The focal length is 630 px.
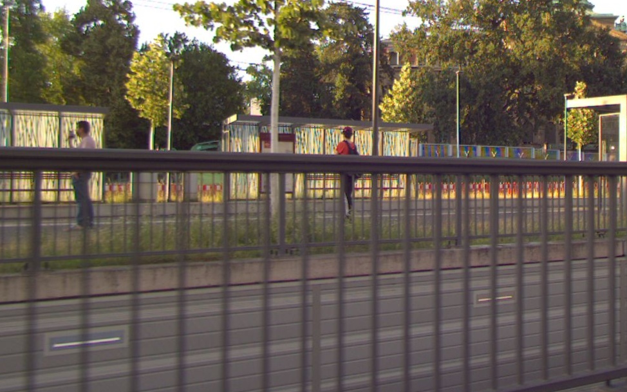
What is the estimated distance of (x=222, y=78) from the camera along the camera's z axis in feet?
194

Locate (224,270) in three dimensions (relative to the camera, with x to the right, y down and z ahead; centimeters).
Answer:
(-93, 78, 725)

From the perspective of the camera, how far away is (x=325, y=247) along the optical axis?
834 cm

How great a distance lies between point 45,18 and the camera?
75.2m

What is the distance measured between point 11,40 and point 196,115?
54.5 ft

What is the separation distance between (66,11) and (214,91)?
27.2m

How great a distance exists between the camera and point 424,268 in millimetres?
8111

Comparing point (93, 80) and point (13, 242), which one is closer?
point (13, 242)

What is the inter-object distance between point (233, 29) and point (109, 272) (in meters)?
3.65

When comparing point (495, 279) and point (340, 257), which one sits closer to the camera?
point (340, 257)

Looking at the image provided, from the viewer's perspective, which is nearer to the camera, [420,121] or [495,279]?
[495,279]

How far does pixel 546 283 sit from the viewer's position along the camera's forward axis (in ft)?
29.0

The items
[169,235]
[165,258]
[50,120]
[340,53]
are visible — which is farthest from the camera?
[340,53]

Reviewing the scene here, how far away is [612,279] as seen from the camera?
9229mm

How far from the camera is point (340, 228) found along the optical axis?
9.33 metres

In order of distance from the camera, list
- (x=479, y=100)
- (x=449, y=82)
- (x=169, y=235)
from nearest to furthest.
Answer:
(x=169, y=235) < (x=479, y=100) < (x=449, y=82)

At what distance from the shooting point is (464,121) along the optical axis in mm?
67831

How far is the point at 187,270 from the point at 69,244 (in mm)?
1687

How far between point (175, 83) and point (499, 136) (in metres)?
40.3

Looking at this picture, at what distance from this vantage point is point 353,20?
27.9 feet

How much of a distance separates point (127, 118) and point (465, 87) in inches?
1287

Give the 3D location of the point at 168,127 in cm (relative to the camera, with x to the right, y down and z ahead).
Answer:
(-1293, -607, 6080)

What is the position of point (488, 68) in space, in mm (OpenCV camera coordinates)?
(16658, -11633, 58149)
